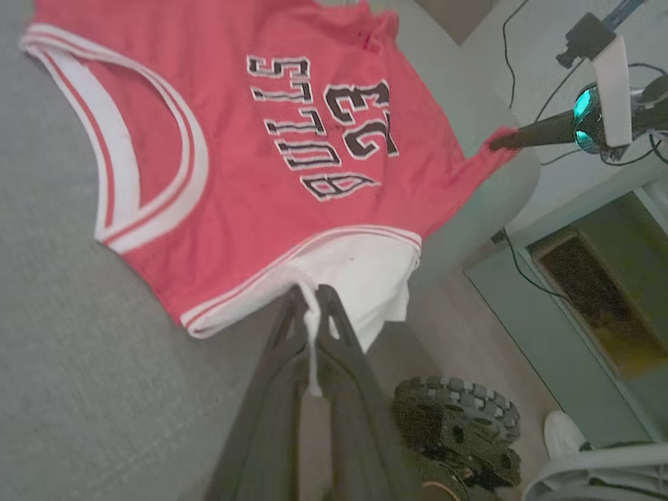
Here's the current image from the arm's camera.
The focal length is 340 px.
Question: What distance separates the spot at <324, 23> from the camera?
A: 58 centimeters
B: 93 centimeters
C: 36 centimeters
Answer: C

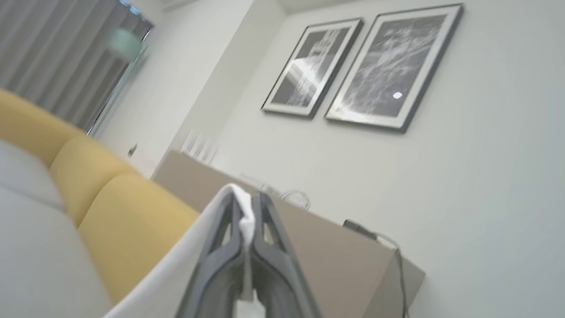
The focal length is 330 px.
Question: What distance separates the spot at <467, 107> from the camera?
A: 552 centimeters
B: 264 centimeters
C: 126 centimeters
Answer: C

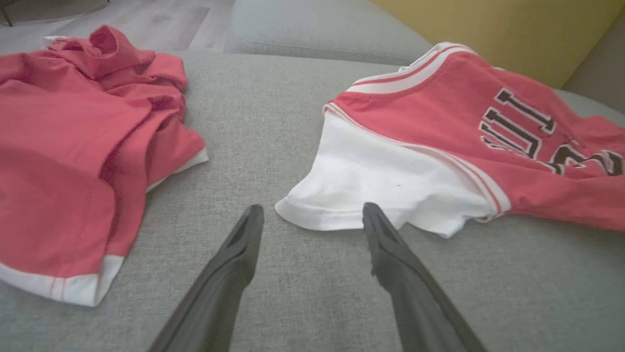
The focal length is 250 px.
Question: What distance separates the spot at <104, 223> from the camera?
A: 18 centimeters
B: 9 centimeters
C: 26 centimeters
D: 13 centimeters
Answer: D

